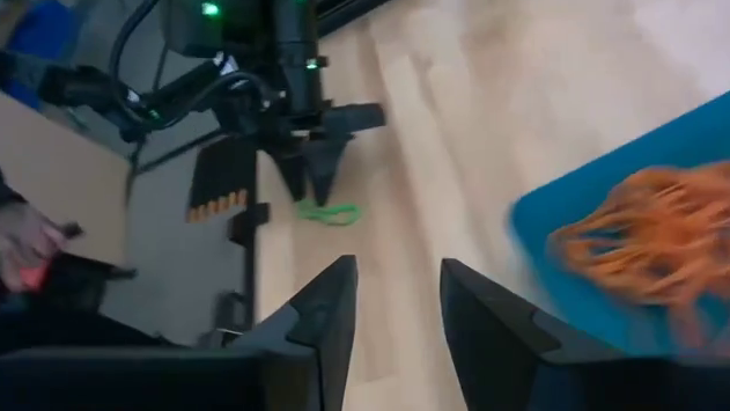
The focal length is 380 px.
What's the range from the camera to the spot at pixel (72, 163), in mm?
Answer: Around 2050 mm.
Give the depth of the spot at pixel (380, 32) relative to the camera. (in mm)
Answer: Around 492 mm.
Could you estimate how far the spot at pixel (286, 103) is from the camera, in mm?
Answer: Around 345 mm.
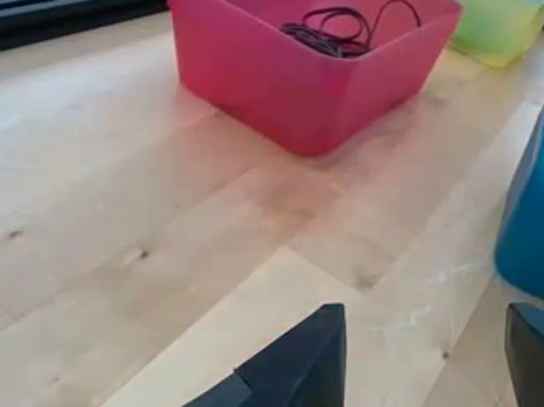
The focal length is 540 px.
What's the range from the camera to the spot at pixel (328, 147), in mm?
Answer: Around 324 mm.
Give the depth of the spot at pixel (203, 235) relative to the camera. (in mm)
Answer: Around 262 mm.
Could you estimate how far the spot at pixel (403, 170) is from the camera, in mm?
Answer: Around 331 mm.
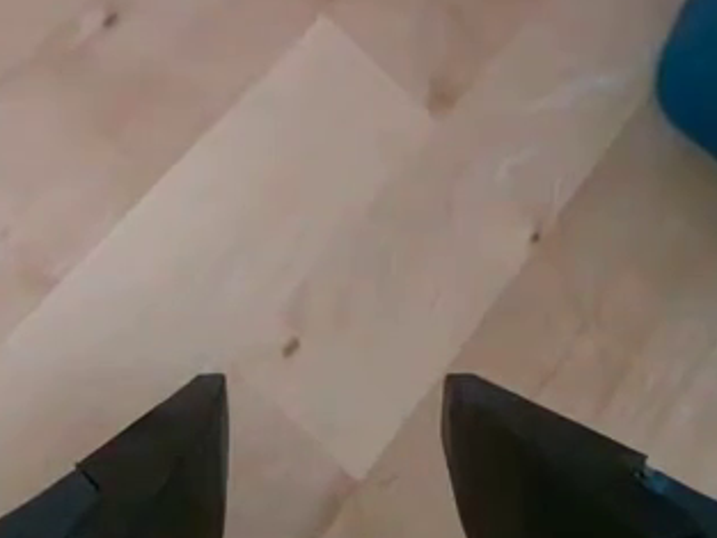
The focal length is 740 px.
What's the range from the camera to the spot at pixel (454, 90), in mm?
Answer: Around 234 mm.
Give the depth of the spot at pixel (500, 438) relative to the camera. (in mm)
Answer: Around 89 mm.
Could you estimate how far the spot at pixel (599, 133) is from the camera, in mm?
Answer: Around 251 mm.
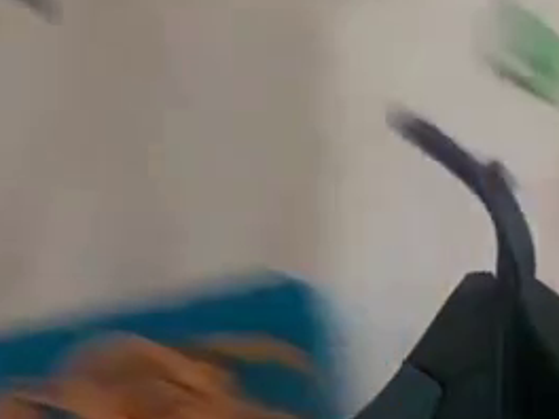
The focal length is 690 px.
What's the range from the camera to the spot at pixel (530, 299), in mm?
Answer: Around 93 mm.
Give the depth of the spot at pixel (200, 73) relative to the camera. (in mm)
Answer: Around 357 mm.
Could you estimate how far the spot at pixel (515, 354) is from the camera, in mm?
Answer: Around 85 mm.
